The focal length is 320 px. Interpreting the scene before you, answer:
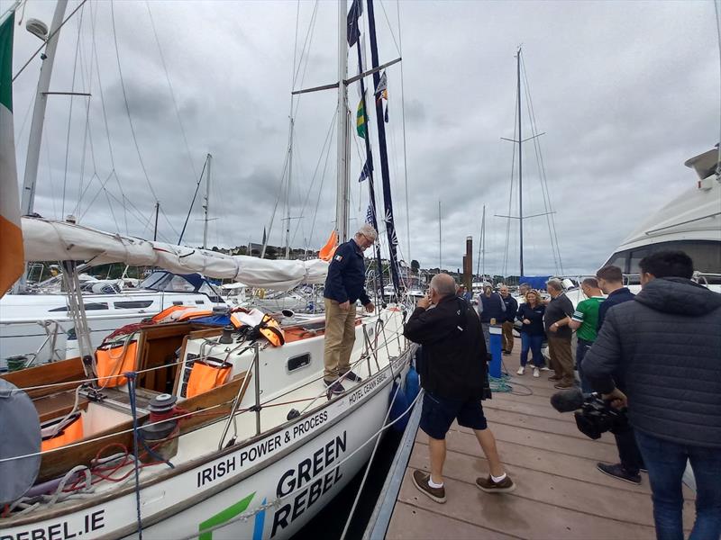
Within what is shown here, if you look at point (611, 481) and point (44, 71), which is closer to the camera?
point (611, 481)

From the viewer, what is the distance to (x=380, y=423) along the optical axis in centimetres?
411

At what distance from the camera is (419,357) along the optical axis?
9.14 ft

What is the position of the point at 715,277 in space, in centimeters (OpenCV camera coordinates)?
(544, 12, 496)

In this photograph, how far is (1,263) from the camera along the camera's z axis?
1559 mm

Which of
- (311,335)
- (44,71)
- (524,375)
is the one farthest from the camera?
(44,71)

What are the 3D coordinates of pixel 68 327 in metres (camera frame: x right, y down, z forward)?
(-6.60, 1.29, 7.29)

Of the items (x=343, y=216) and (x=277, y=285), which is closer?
(x=277, y=285)

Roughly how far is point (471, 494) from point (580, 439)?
1579 mm

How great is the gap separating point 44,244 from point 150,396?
1528 millimetres

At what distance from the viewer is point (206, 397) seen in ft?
8.50

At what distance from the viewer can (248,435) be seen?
269 centimetres

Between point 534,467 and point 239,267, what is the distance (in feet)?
12.0

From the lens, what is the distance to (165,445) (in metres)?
2.22

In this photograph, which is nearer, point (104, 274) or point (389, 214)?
point (389, 214)

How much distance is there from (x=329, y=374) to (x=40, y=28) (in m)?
9.02

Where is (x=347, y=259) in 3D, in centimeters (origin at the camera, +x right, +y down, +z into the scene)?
(-14, -11, 355)

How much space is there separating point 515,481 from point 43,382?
14.3 ft

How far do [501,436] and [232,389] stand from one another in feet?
8.74

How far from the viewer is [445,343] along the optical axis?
2.30 metres

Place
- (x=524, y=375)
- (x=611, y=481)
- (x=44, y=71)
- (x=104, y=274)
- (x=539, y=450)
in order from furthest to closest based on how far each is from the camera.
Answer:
1. (x=104, y=274)
2. (x=44, y=71)
3. (x=524, y=375)
4. (x=539, y=450)
5. (x=611, y=481)

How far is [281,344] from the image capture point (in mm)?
3398

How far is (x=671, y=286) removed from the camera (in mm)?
1551
